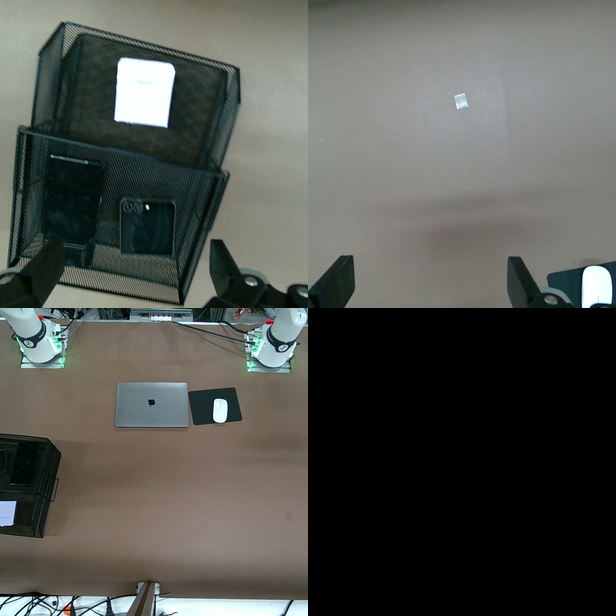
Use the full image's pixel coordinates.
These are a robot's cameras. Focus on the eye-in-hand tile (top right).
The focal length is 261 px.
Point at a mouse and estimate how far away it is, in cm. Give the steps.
Position in the image: (597, 284)
Edges: (582, 289), (612, 289)
Apparent size = 612 - 582 = 30 px
Physical size ≈ 5.9 cm
Depth = focal length · physical size / apparent size = 261 · 5.9 / 30 = 51.3 cm
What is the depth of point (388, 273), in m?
0.602
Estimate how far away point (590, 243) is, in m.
0.549
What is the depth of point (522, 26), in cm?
52.5
